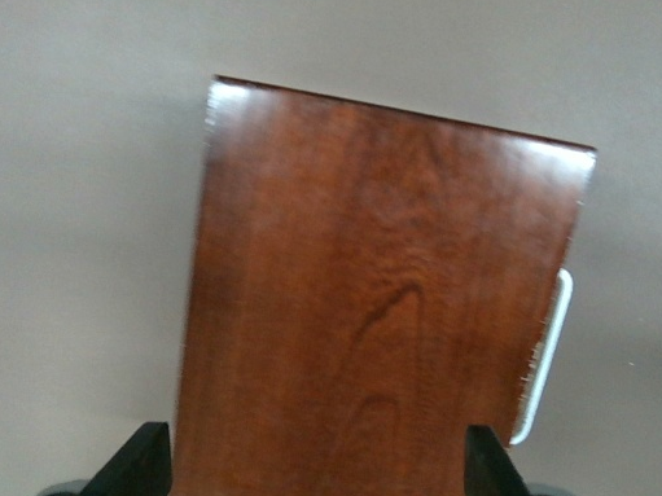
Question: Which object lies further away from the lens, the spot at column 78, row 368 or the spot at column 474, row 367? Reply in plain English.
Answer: Of the spot at column 78, row 368 and the spot at column 474, row 367, the camera is farther from the spot at column 78, row 368.

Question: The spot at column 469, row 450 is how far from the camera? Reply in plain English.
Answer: The z-distance from the camera to the spot at column 469, row 450 is 14.8 cm.

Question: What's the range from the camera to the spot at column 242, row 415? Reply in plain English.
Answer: Looking through the camera, the spot at column 242, row 415 is about 38.2 cm away.

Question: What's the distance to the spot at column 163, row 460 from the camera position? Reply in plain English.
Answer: The z-distance from the camera to the spot at column 163, row 460 is 14.7 cm.

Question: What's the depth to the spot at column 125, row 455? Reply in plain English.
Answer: Along the camera's viewing axis, the spot at column 125, row 455 is 12.8 cm out.

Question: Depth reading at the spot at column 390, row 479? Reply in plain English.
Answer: Looking through the camera, the spot at column 390, row 479 is about 38.6 cm away.

